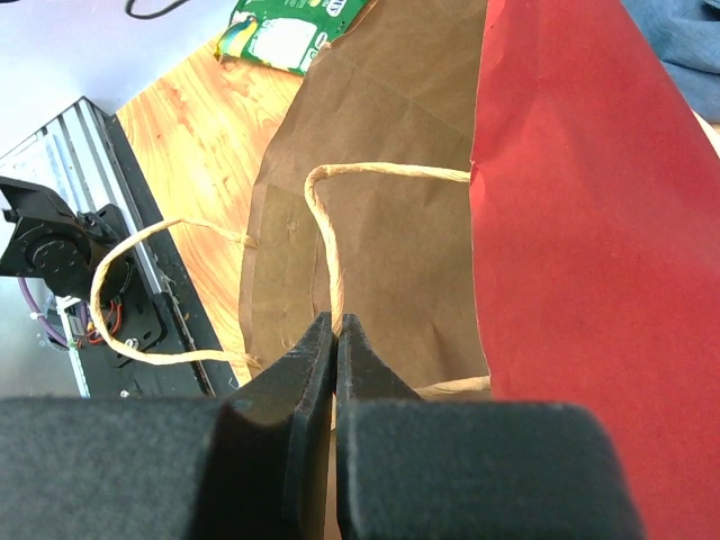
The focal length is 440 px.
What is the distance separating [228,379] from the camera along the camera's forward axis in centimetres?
43.8

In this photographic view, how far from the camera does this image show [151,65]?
64.0 cm

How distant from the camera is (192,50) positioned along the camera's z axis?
2.143 ft

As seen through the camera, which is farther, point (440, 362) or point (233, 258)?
point (233, 258)

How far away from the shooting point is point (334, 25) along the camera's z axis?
0.516 metres

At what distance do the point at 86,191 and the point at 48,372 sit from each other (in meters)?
0.230

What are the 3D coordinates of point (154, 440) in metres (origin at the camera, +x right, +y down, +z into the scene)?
(-0.015, 0.013, 0.031)

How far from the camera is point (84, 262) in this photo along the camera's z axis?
413 millimetres

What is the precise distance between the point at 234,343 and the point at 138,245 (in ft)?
0.596

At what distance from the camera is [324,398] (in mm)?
79

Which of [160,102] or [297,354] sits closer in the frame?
[297,354]

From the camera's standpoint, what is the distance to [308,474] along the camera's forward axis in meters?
0.061

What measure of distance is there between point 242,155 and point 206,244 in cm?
11.4

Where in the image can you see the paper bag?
(574,225)

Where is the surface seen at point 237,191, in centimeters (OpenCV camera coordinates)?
(-13.5, -8.6, 49.7)

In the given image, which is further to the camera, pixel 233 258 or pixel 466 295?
pixel 233 258

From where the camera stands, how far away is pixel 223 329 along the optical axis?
0.446 meters

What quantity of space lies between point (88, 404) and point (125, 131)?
65.4 cm
